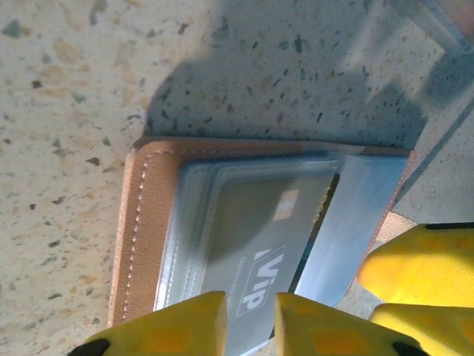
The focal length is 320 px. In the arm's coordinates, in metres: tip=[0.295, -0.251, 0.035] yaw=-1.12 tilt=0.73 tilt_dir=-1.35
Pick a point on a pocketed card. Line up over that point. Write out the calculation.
Pocketed card: pixel (254, 242)
Where the gripper would land: (223, 281)
Gap right in the picture ≈ 0.012 m
Gap up in the picture ≈ 0.010 m
Picture right, in the arm's axes = (cos(yaw), sin(yaw)) = (cos(-1.12), sin(-1.12)) = (0.436, -0.900)
Picture up, in the arm's axes = (-sin(yaw), cos(yaw)) = (0.900, 0.436)
Move = gap right × picture right + gap up × picture up = 0.012 × (0.436, -0.900) + 0.010 × (0.900, 0.436) = (0.014, -0.006) m
Goal = tip + move = (0.295, -0.251) + (0.014, -0.006) = (0.309, -0.257) m
Length of the move = √(0.014² + (-0.006)²) = 0.015 m
Lined up before the move (within 0.02 m)? 0.015 < 0.02, so yes
